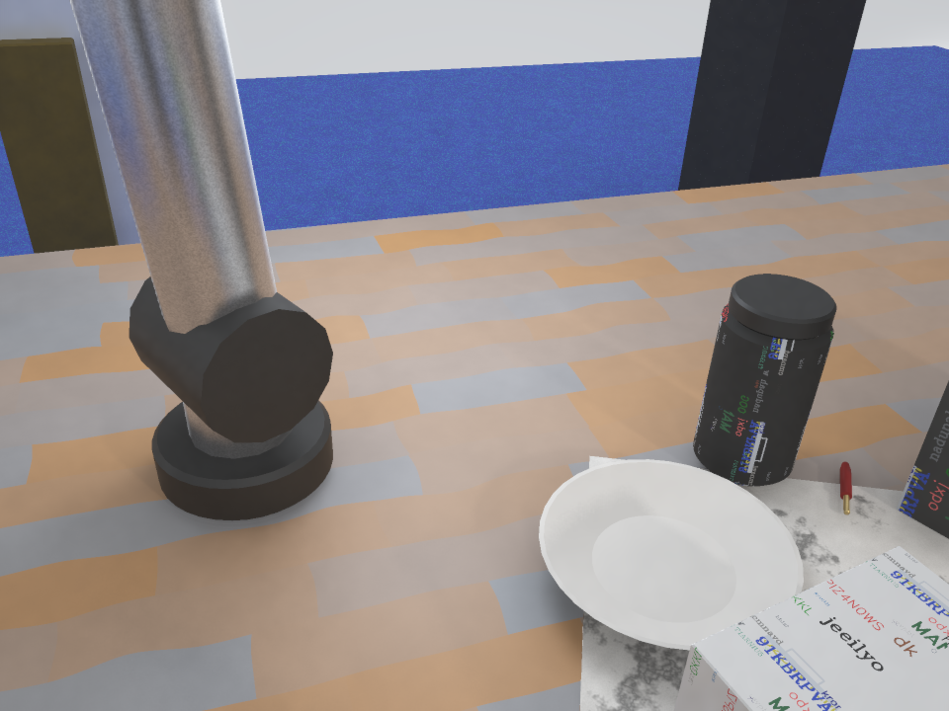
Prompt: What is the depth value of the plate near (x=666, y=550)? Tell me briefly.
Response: Somewhere near 526 mm.

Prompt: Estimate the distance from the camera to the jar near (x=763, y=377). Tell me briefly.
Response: Depth: 532 mm.

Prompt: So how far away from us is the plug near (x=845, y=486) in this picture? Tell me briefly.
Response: Its depth is about 578 mm.

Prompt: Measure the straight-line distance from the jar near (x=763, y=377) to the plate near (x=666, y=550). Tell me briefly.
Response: I get 126 mm.

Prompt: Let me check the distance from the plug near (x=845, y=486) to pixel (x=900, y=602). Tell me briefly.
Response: 199 mm

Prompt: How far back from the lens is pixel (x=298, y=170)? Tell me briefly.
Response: That's 3293 mm.

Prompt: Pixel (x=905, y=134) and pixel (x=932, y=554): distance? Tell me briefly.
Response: About 3997 mm apart.

